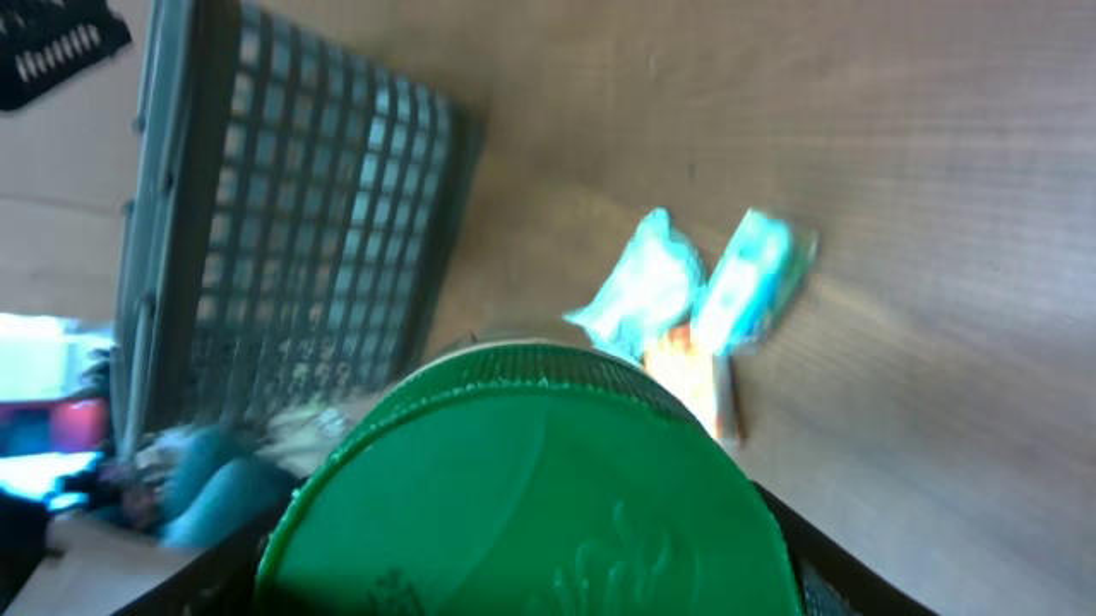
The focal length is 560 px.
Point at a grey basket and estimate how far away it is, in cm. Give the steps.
Position in the image: (295, 207)
Endpoints: (276, 409), (318, 38)
Span in the image = sqrt((318 - 276)^2 + (409 - 38)^2) = 373 px
Actual span ≈ 35.7 cm
Distance from the camera = focal length * actual span / span in the image = 560 * 35.7 / 373 = 53.6 cm
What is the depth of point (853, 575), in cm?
6.3
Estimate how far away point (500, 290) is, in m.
0.555
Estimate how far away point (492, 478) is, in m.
0.067
